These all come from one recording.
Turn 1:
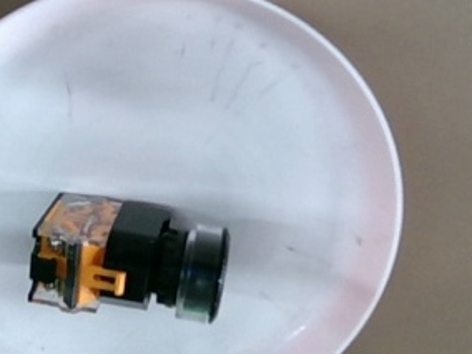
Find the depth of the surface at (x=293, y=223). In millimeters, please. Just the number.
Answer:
262
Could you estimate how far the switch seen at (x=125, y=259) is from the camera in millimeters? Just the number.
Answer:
219
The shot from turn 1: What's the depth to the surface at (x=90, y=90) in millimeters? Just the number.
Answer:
231
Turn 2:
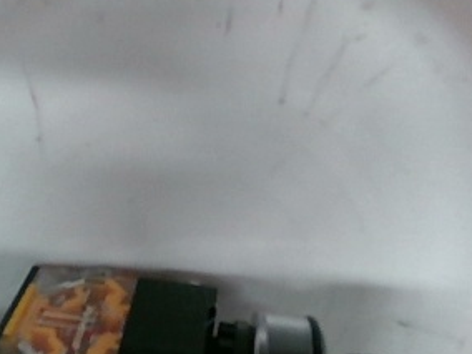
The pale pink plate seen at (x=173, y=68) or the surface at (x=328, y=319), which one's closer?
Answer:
pale pink plate seen at (x=173, y=68)
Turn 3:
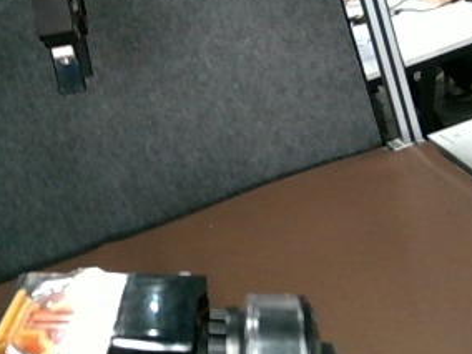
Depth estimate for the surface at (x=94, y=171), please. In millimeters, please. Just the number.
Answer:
1386
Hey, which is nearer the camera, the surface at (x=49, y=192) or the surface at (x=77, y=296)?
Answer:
surface at (x=77, y=296)
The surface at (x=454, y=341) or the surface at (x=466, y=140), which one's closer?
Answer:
surface at (x=454, y=341)
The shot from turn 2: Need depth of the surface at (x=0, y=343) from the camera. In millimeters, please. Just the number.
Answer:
127
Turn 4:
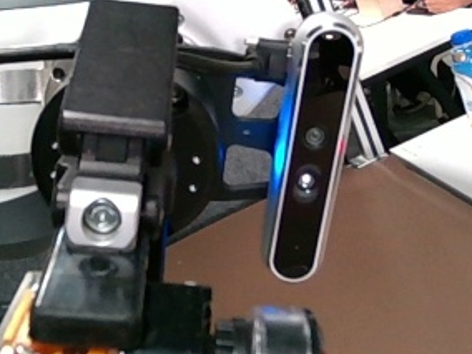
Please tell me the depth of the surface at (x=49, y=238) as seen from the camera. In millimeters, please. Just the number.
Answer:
365
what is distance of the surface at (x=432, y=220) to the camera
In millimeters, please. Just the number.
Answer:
1061
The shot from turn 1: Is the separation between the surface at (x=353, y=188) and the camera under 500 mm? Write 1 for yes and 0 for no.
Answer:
1
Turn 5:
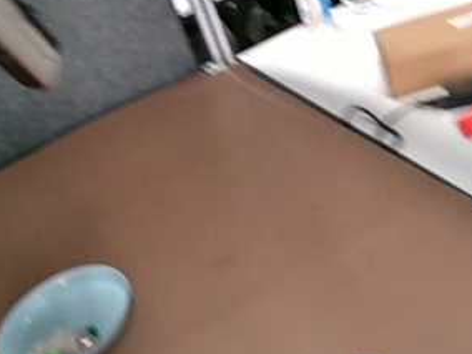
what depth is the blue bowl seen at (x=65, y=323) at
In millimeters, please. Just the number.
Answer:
823
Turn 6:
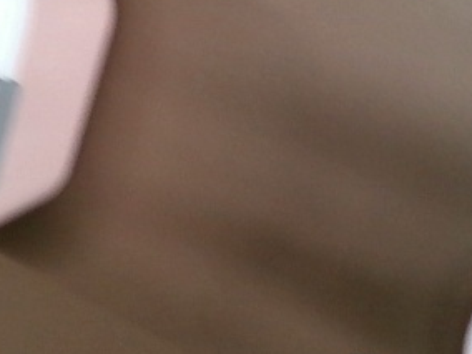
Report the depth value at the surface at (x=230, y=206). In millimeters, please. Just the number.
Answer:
451
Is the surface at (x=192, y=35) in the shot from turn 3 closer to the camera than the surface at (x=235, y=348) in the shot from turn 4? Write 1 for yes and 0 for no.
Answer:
0
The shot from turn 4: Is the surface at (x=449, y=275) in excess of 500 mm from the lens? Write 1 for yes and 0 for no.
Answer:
1
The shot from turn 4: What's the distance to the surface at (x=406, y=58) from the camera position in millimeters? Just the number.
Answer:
2098
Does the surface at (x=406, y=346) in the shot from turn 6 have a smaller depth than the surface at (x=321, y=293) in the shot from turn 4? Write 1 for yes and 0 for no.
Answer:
1
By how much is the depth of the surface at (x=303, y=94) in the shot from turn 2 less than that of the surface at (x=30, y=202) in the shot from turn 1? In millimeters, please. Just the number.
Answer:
103
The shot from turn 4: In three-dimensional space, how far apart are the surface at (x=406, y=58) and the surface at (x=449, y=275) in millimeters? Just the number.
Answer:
1321
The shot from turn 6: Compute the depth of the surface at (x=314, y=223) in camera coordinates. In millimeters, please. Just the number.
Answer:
433
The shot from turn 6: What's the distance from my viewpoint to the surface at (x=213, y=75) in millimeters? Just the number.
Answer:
437
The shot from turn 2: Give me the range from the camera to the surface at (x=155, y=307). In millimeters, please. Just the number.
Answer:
140
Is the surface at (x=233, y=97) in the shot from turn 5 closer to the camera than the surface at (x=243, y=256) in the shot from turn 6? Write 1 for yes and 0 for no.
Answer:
0
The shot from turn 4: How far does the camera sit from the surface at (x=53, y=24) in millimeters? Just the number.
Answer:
320
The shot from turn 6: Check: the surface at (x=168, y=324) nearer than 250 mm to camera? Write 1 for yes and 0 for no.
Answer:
0
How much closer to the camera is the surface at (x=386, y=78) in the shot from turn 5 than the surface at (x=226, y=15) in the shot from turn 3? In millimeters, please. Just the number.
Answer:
251
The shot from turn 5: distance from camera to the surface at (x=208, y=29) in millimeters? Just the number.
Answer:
1424
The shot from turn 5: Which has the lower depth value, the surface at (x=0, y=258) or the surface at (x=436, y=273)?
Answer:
surface at (x=436, y=273)
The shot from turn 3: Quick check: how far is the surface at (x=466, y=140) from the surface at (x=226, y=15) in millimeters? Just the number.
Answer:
546
